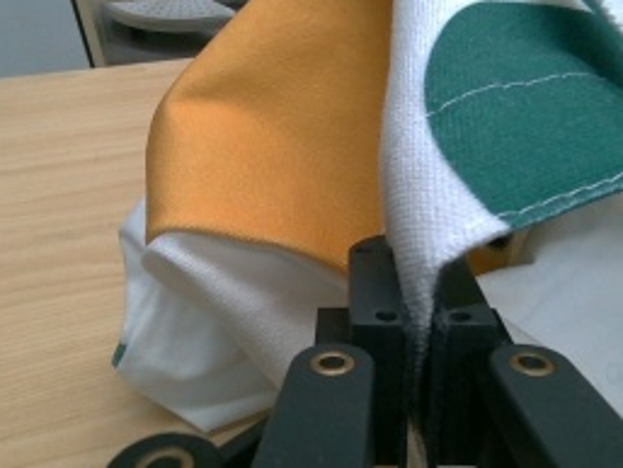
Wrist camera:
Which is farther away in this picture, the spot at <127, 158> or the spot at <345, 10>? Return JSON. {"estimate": "spot at <127, 158>"}
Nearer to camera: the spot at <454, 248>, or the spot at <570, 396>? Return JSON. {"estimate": "spot at <570, 396>"}
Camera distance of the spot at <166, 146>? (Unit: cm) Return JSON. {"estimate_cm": 16.1}
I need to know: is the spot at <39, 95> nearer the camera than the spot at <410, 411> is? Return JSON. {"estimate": false}
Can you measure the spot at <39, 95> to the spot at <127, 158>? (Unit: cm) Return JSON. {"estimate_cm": 12.0}
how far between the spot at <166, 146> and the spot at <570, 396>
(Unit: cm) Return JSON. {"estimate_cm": 13.3}
